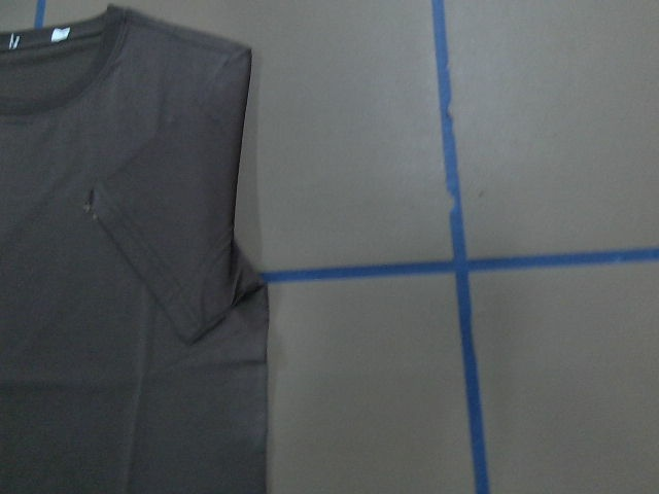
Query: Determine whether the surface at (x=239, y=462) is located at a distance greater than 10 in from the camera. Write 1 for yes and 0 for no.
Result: 1
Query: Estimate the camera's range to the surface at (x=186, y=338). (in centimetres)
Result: Roughly 39.0 cm from the viewpoint.
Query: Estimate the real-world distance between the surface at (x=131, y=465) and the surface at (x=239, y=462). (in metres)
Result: My estimate is 0.090 m.
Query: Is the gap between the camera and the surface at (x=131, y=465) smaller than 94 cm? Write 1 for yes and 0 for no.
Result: 1
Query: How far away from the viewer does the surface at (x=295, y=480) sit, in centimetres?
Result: 35.5 cm, roughly.
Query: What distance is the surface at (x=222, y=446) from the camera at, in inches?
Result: The camera is 14.5 in from the surface at (x=222, y=446).
